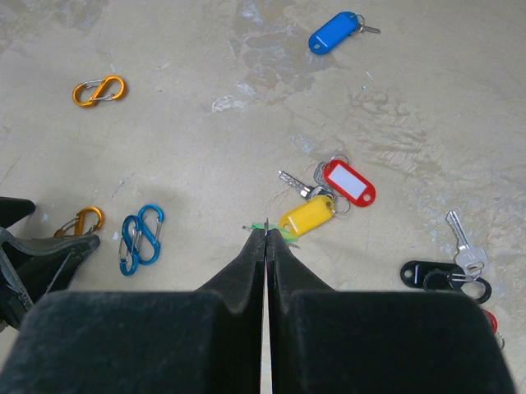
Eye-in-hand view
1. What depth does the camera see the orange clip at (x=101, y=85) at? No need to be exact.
29 cm
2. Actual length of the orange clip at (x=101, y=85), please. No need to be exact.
5 cm
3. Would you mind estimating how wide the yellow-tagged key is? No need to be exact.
2 cm
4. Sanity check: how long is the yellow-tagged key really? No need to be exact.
5 cm
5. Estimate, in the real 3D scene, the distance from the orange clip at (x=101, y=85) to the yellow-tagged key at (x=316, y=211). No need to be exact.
23 cm
